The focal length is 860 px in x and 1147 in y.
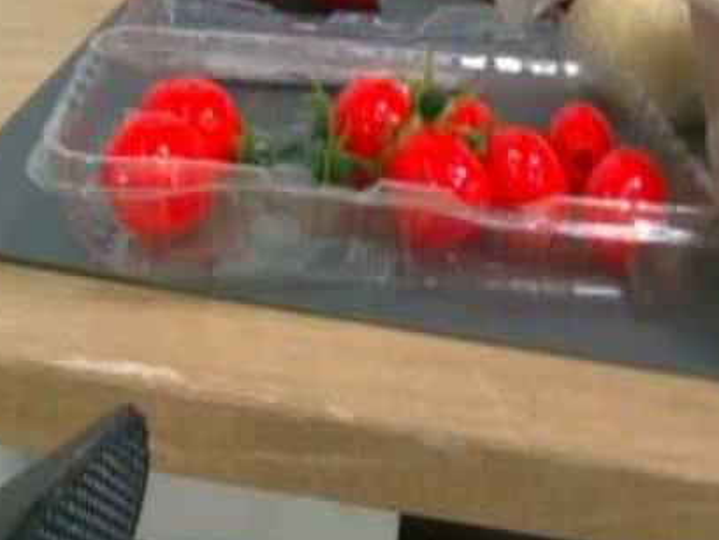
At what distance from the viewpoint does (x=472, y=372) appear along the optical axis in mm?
225

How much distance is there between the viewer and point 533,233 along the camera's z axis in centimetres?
23.4

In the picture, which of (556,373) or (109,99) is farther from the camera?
(109,99)

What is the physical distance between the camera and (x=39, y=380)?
21.4cm

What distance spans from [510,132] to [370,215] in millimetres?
60

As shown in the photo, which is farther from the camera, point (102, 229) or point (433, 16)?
point (433, 16)

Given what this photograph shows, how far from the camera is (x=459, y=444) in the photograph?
206mm

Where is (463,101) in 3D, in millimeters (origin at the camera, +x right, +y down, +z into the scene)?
(34, -39, 267)

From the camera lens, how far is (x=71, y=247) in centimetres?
25.1

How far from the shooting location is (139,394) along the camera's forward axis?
0.213 m

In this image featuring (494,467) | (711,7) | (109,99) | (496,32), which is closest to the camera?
(494,467)

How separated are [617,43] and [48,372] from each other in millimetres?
248

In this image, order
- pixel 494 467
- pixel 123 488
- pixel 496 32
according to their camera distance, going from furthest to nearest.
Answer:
1. pixel 496 32
2. pixel 494 467
3. pixel 123 488

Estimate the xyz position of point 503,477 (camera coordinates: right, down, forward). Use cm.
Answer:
(3.6, 3.9, 20.7)

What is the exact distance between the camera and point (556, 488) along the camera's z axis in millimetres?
206

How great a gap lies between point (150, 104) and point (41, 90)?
0.084 m

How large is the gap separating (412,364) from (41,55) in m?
0.212

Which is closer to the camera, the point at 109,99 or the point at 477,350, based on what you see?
the point at 477,350

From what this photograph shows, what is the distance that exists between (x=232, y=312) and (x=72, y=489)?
0.451ft

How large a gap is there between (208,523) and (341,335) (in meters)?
0.912

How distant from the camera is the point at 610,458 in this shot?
20.3cm

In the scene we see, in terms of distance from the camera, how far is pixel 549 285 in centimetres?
25.0

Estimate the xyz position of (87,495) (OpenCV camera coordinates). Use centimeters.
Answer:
(-3.1, 2.0, 10.2)
